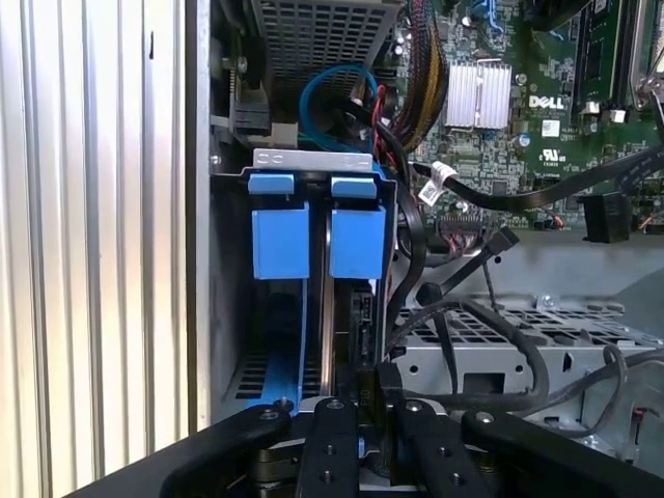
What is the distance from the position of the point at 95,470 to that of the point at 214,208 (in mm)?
287

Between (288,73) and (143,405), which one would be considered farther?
(143,405)

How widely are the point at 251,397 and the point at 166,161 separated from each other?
18.4 cm

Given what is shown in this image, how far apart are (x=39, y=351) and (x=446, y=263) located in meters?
0.307

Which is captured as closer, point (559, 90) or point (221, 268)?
point (221, 268)

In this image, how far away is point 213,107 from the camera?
14.4 cm

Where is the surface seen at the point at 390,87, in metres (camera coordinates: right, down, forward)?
(0.036, -0.103, 0.254)

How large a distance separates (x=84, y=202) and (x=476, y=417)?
29.4 cm

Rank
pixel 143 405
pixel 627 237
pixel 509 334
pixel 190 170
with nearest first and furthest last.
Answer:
pixel 627 237 → pixel 190 170 → pixel 509 334 → pixel 143 405

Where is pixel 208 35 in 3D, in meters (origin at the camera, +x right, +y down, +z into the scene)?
(-0.040, -0.070, 0.132)

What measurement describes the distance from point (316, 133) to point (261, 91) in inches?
1.56

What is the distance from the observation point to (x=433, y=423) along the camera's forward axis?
0.106 m

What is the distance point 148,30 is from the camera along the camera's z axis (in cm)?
28.5

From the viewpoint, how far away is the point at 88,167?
0.951 ft

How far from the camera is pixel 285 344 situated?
0.931ft

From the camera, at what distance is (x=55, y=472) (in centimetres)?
31.2

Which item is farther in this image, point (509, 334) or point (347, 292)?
point (509, 334)

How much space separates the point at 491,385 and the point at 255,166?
0.181 m

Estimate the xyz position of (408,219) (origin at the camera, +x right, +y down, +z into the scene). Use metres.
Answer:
(0.036, -0.016, 0.195)

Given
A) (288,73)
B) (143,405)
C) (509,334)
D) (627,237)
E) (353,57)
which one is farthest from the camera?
(143,405)

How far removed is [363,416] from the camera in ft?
0.474

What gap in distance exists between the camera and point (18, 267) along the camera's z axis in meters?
0.292

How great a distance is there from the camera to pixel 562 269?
32.2 cm
